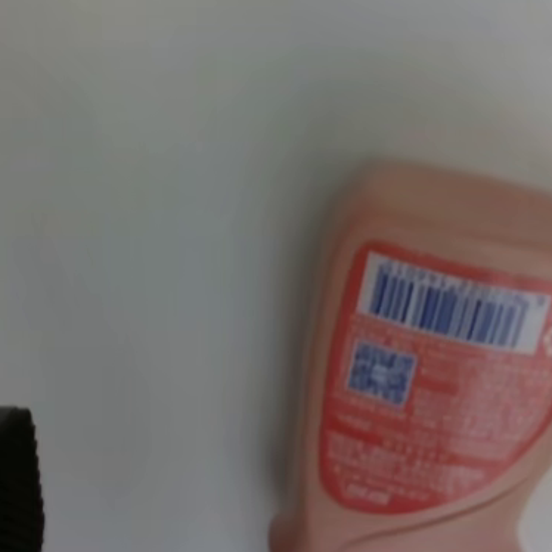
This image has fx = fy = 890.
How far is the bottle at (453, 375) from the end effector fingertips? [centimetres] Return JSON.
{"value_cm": 4.5}

